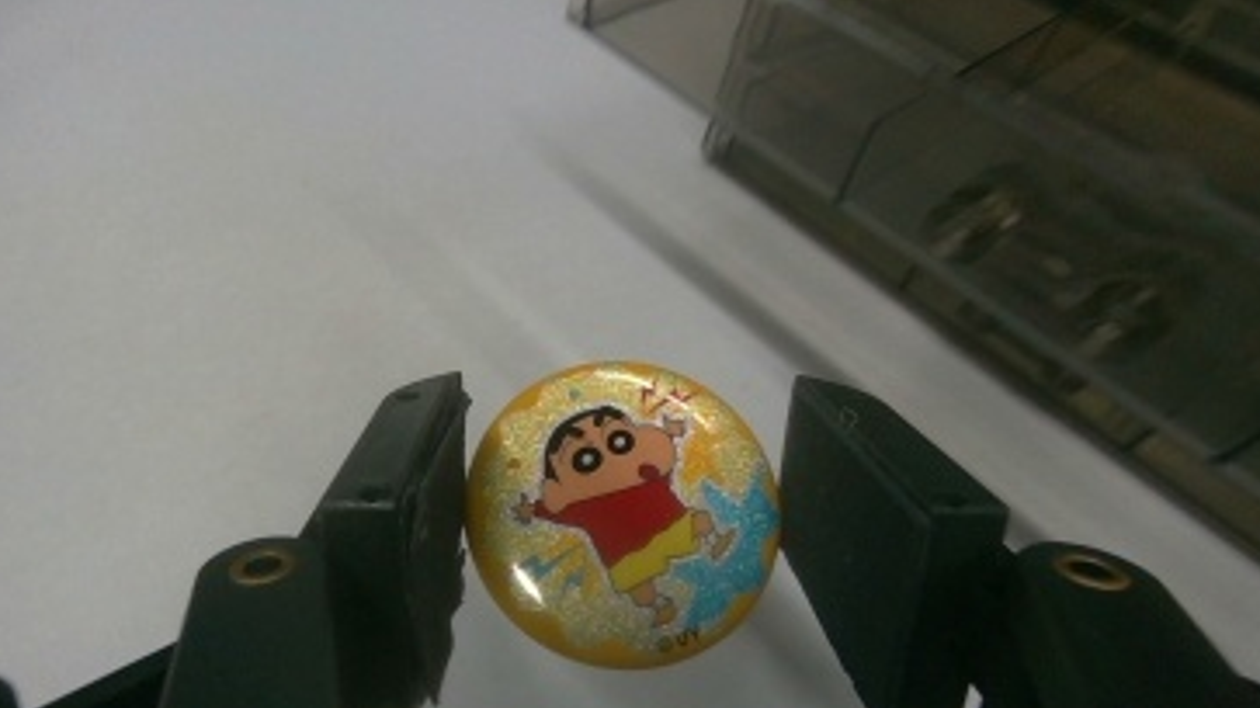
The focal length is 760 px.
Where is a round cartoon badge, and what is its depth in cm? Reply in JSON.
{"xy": [619, 508], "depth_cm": 8.6}
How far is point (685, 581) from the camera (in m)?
0.083
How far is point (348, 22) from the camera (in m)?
0.290
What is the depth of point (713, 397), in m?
0.094
